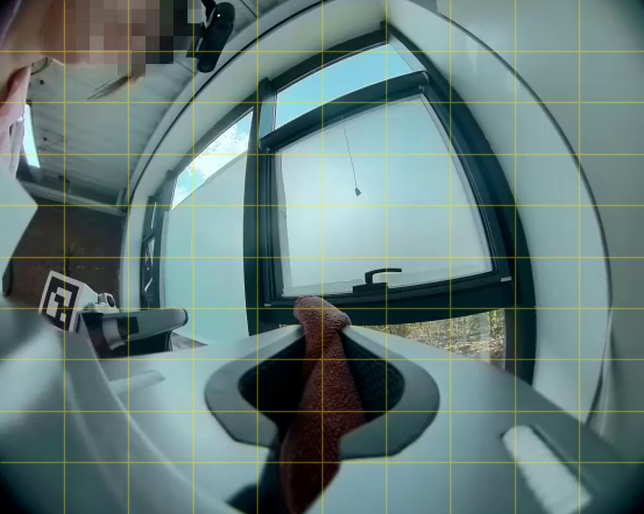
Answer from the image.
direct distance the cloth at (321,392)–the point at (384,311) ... 49.3 centimetres
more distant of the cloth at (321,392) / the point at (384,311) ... the point at (384,311)
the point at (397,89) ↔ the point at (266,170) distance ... 70.7 centimetres
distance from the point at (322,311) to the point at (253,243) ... 71.1 centimetres
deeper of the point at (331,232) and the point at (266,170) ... the point at (266,170)
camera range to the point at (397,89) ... 50.3 centimetres
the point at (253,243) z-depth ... 74.3 centimetres
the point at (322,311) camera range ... 10.4 centimetres
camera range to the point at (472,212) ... 43.6 centimetres
